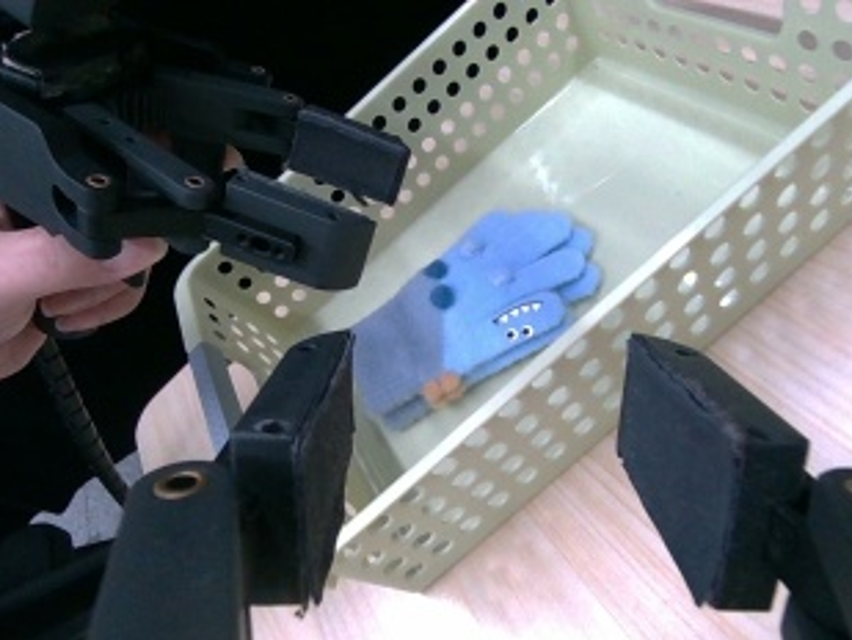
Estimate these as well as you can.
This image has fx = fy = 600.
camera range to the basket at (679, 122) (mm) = 316
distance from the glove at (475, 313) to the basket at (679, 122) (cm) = 15
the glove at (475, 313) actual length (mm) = 140
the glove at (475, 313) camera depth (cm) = 29
